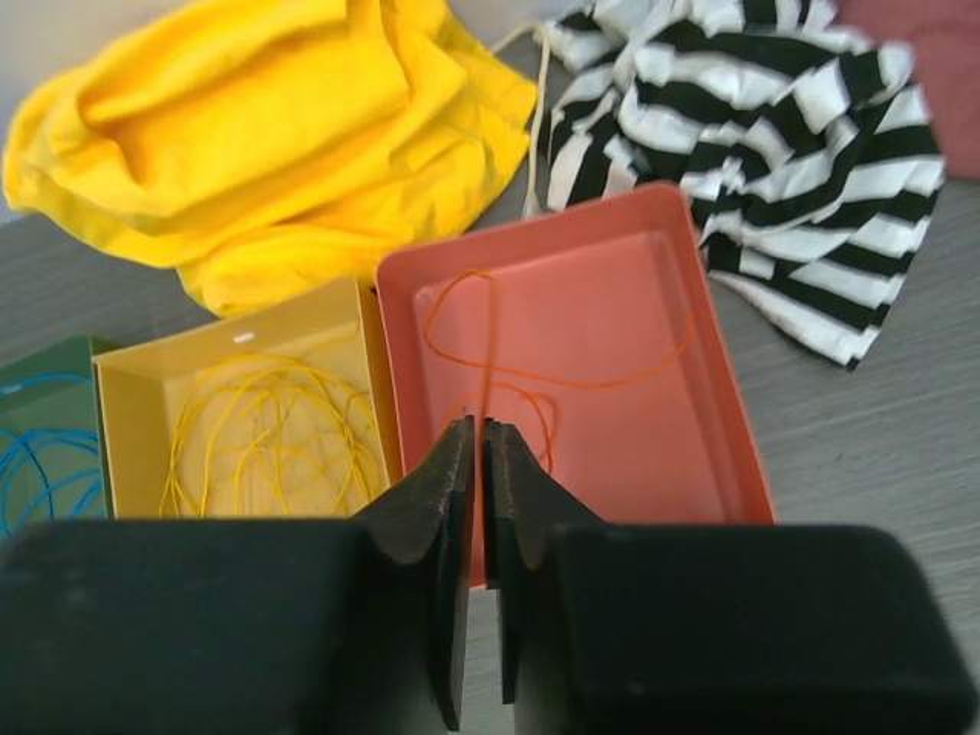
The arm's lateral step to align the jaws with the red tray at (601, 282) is 0.07 m to the right.
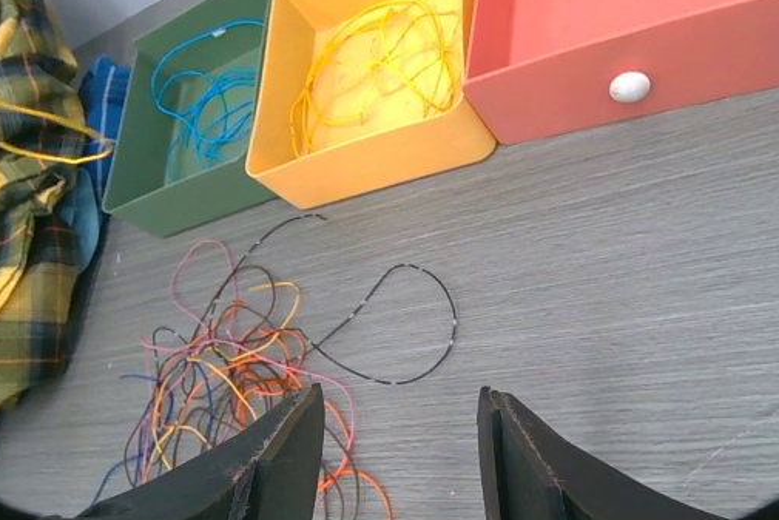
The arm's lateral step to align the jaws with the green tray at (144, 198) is 0.23 m to the left.
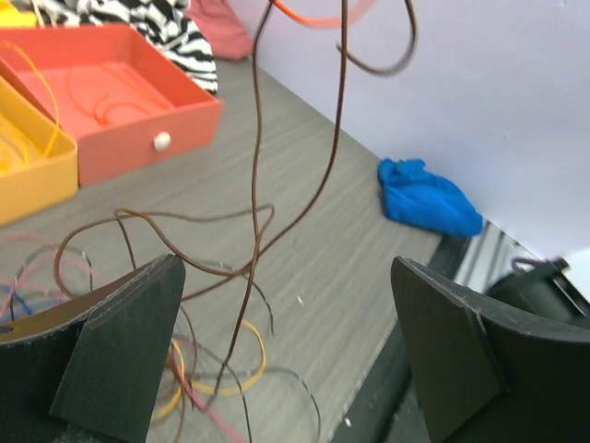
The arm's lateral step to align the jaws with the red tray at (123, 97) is 0.22 m to the left.
